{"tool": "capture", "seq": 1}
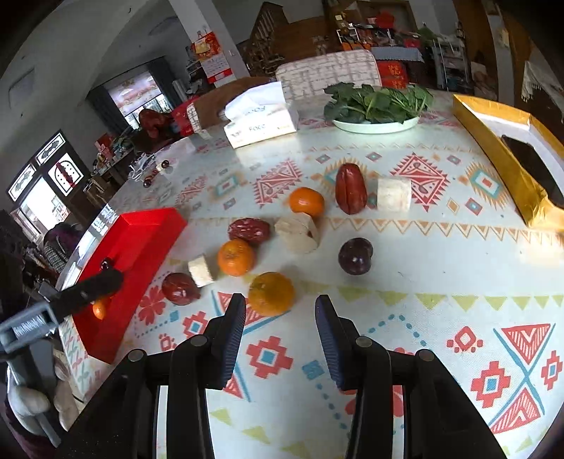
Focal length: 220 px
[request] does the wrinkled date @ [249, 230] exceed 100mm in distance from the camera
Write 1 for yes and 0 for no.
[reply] 1
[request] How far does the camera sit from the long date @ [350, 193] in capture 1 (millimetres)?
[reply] approximately 181mm
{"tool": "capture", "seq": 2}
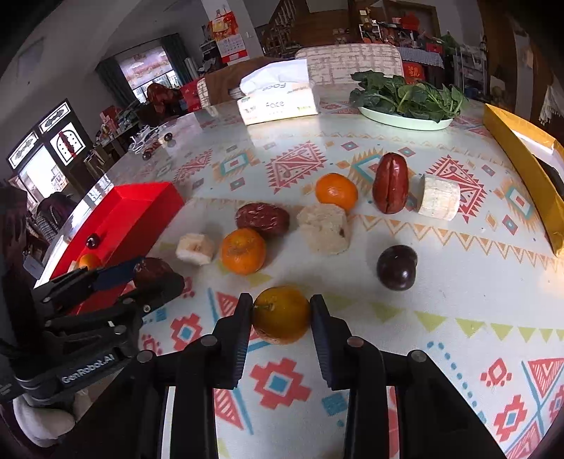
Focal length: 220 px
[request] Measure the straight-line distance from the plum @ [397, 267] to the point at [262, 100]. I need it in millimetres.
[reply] approximately 350mm
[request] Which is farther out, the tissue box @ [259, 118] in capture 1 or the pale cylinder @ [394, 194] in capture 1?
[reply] the tissue box
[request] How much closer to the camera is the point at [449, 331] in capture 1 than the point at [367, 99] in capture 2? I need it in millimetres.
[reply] 163mm
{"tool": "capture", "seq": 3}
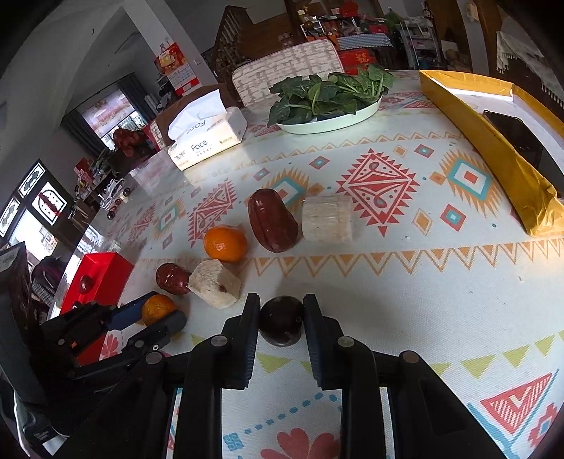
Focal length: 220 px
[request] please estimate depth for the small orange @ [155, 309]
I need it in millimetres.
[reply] approximately 142mm
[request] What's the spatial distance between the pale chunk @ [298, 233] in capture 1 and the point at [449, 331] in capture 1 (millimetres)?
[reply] approximately 141mm
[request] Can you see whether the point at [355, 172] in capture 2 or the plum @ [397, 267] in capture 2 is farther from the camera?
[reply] the point at [355, 172] in capture 2
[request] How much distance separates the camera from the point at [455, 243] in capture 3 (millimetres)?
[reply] approximately 110mm
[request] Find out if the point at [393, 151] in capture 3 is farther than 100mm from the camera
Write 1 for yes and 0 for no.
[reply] 1
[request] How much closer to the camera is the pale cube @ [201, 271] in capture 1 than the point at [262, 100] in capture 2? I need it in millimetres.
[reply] 148mm
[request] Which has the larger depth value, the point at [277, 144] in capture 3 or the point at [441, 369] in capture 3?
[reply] the point at [277, 144] in capture 3
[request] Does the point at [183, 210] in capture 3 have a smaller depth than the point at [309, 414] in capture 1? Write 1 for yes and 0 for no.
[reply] 0
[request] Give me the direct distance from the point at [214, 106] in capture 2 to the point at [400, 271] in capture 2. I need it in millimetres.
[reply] approximately 810mm
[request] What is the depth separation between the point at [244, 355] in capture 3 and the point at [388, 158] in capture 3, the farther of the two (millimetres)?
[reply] approximately 114mm
